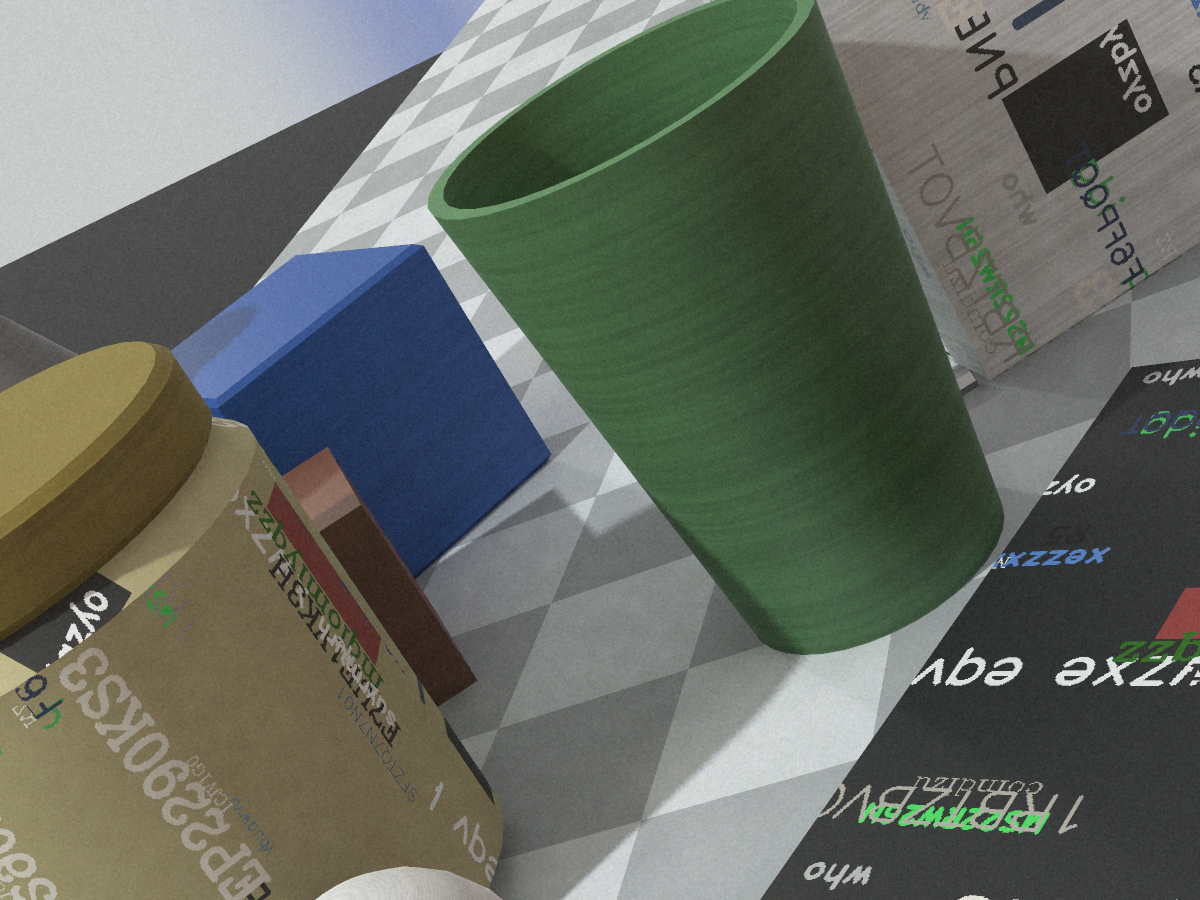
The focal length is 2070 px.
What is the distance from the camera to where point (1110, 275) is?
0.415 metres

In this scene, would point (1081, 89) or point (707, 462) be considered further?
point (1081, 89)

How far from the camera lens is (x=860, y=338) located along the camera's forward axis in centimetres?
33.2

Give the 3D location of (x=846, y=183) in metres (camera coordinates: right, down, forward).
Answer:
(0.039, -0.042, 0.327)

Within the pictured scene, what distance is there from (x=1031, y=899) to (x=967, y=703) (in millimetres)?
48

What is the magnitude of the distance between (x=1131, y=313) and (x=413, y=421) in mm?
163

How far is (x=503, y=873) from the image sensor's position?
1.154 ft

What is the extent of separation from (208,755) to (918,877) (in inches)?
4.08

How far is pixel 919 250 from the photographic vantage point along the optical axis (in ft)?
1.328

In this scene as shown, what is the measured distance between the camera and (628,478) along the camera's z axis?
0.465m

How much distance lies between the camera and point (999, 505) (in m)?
0.366

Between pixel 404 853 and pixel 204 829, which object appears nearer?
pixel 204 829

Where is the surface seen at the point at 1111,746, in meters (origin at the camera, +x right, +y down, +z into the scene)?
(0.070, 0.040, 0.282)

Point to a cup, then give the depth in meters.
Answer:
(739, 317), 0.322 meters

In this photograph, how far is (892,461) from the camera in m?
0.340

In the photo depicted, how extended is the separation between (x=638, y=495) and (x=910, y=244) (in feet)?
0.285

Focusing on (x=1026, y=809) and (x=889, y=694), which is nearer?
(x=1026, y=809)

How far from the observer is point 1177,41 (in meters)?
0.405
